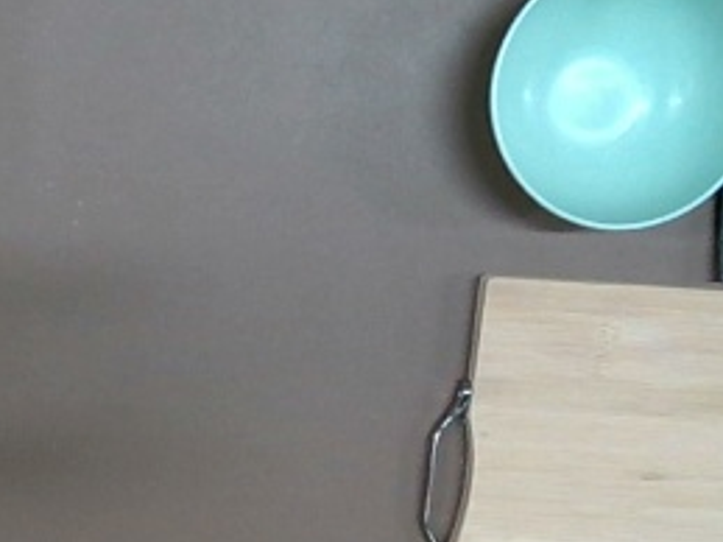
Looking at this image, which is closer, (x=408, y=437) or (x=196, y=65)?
(x=196, y=65)

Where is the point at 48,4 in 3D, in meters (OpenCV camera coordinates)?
(-0.165, -0.141, 0.562)

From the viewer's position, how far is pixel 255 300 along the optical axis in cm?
59.8

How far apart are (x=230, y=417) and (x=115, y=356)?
7.3 centimetres

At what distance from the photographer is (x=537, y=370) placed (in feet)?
2.02

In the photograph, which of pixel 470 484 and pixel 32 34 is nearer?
pixel 32 34

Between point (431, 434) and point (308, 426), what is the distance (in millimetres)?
69

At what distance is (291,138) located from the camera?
590mm

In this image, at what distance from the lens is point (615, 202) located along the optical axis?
0.59 meters

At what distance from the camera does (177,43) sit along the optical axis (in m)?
0.57

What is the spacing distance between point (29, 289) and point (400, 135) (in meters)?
0.22

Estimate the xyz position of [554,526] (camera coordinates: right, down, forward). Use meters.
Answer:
(0.107, 0.145, 0.628)

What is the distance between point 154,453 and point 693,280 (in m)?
0.31

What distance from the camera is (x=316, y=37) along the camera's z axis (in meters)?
0.58

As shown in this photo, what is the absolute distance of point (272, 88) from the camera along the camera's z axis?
58.5 centimetres

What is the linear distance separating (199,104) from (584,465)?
11.49 inches

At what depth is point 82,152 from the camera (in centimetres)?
57.5

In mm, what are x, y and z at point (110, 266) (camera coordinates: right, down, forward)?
(-139, -3, 584)

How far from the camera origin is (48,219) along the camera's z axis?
576 millimetres

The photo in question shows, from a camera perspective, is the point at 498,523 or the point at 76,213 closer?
the point at 76,213

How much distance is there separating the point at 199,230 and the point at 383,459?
0.17 metres
